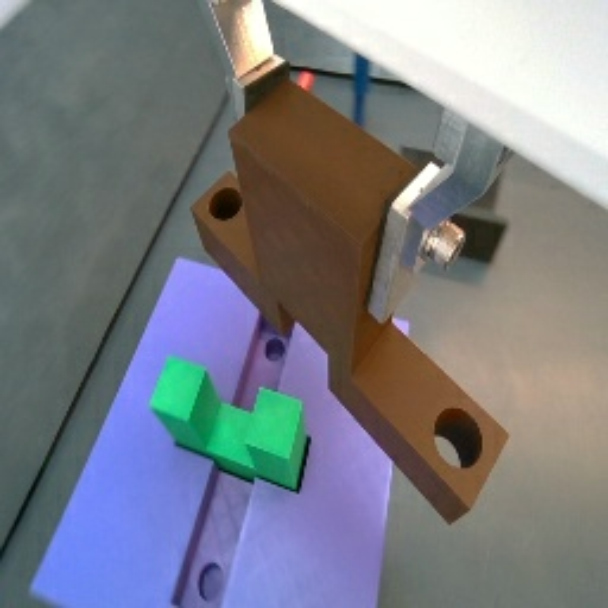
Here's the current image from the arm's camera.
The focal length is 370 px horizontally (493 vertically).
Operator: So is point column 431, row 518 further from the camera than 0.59 m, would you say? (Y/N)
Robot: N
Operator: I need to know if point column 43, row 55 is closer than 0.6 m to the camera. (Y/N)
Robot: Y
Operator: Say how far point column 385, row 442 is from point column 431, row 518.
Robot: 0.158 m
Operator: Can you tell me which is farther away, point column 518, row 271 or point column 461, row 179?
Robot: point column 518, row 271
Operator: depth of point column 385, row 442
Robot: 0.190 m
Operator: Need depth of point column 279, row 433 from the camera.
Robot: 0.236 m
Operator: Find the depth of point column 336, row 497.
Robot: 0.270 m
